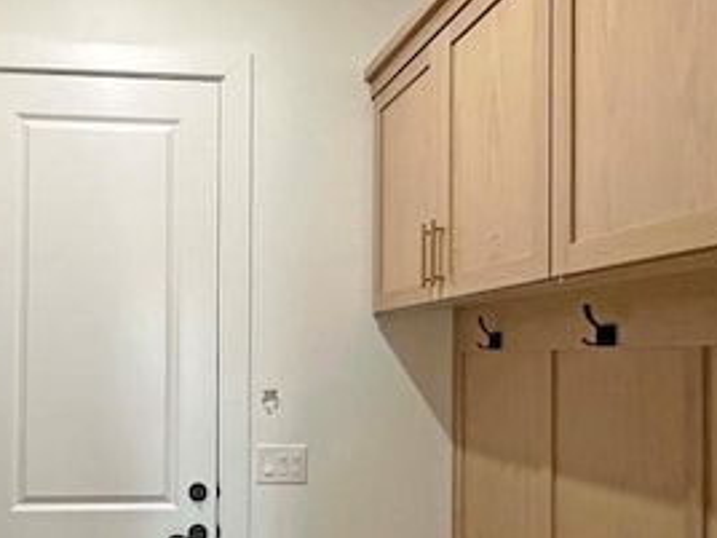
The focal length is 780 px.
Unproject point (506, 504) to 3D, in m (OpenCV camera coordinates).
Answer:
(0.41, 0.69, 2.34)

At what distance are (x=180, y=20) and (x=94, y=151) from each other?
1.69 ft

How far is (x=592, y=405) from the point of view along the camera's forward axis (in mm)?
1986

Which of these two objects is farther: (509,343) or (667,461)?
(509,343)

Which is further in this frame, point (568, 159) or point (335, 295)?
point (335, 295)

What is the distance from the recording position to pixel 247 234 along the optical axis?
2517 mm

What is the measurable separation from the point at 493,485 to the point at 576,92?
1258 millimetres

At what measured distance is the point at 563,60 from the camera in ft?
5.44

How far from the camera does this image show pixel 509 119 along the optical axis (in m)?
1.88

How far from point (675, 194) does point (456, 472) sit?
5.08 feet

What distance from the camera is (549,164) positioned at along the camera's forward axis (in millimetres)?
1686

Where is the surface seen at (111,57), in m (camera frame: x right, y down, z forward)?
(-0.79, -0.66, 2.43)

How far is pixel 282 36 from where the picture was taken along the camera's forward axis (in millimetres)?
2664

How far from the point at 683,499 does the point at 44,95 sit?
2.01 metres

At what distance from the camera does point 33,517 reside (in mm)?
2204

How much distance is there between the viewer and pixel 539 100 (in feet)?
5.73

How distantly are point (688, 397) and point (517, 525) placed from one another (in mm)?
773

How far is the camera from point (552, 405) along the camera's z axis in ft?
7.06

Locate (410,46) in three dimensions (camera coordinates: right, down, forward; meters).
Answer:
(0.12, -0.62, 2.41)

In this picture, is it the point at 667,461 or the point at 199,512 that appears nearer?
the point at 667,461

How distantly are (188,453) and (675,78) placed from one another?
5.47 feet
